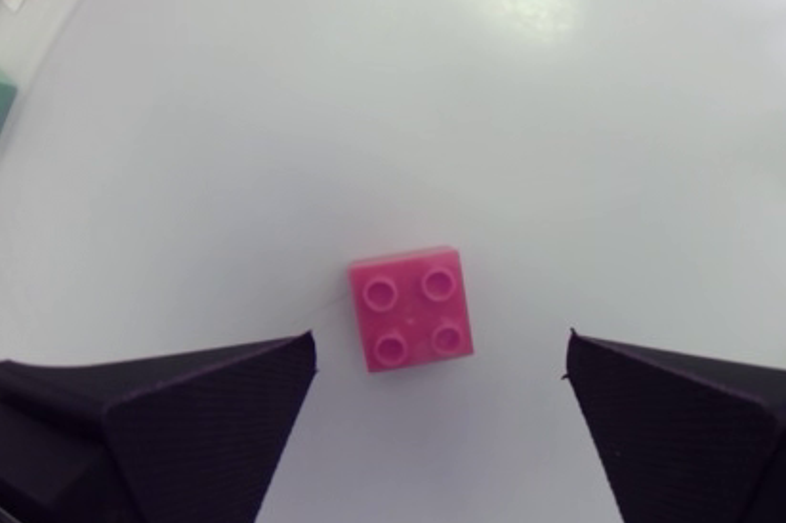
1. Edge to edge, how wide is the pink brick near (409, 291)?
Around 1.2 inches across.
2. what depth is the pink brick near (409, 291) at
Around 4.7 inches.
